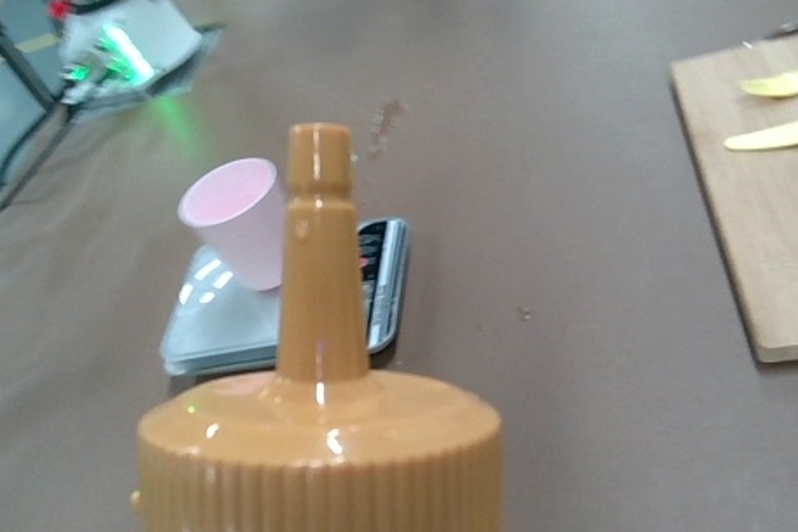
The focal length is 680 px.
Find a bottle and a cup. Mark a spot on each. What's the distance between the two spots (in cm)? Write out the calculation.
Bottle: pixel (321, 499), depth ≈ 7.1 cm
Cup: pixel (231, 209), depth ≈ 49.8 cm
Gap in the image plane ≈ 16.3 cm
Depth gap = 49.8 - 7.1 = 42.7 cm
Distance = sqrt(gap in the image plane^2 + depth gap^2) = sqrt(16.3^2 + 42.7^2) = 45.7 cm
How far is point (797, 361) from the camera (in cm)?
40.9
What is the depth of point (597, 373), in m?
0.449
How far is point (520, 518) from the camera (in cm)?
40.3
